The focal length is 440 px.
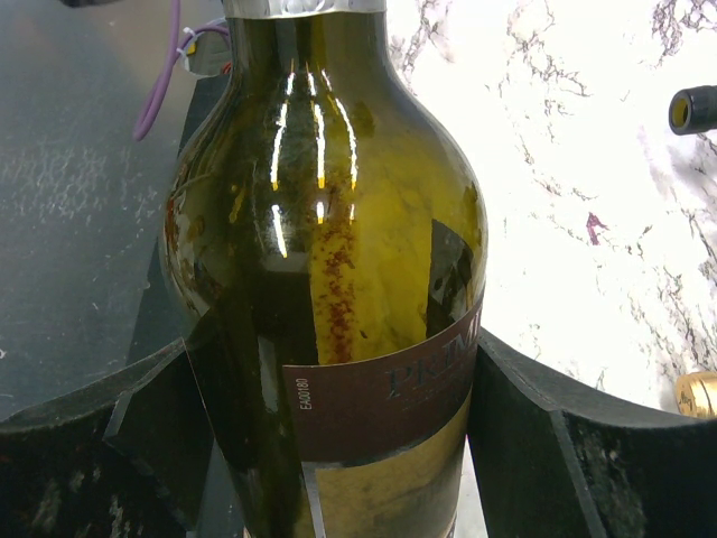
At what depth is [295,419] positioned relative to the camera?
8.4 centimetres

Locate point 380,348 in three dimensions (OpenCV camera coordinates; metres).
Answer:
(0.003, 0.014, 0.079)

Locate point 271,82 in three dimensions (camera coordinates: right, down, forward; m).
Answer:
(-0.016, -0.033, 0.076)

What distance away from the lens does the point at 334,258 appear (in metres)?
0.072

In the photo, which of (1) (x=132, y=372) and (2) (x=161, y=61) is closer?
(1) (x=132, y=372)

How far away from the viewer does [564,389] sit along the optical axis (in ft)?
0.275

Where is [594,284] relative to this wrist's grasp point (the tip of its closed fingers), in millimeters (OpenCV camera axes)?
(164, -11, 148)

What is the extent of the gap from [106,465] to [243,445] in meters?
0.028

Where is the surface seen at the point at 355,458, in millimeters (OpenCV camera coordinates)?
(-1, 38, 89)

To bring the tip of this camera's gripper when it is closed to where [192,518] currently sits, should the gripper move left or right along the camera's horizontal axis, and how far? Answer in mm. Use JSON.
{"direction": "left", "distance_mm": 36}

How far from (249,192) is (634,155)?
353 mm

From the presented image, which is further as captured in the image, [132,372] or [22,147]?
[22,147]

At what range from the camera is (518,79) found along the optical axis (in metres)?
0.387

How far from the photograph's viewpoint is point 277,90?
7.6cm

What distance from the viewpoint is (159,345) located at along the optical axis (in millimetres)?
342

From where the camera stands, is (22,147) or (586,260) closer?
(586,260)

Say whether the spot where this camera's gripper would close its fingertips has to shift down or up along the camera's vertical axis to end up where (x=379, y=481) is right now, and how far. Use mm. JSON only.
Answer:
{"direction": "down", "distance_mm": 25}

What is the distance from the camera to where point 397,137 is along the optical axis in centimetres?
7.8

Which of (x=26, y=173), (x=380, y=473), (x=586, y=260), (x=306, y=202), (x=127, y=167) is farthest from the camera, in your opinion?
(x=26, y=173)

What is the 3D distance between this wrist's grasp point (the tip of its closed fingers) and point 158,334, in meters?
0.254

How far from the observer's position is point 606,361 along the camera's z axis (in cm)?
27.5

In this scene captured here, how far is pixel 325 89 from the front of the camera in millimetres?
75

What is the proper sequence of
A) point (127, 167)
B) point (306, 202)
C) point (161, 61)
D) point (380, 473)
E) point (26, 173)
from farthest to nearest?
point (161, 61), point (26, 173), point (127, 167), point (380, 473), point (306, 202)

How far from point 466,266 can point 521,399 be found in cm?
2.8

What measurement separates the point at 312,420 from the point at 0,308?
0.443m

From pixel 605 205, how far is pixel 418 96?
0.188m

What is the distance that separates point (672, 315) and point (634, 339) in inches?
1.16
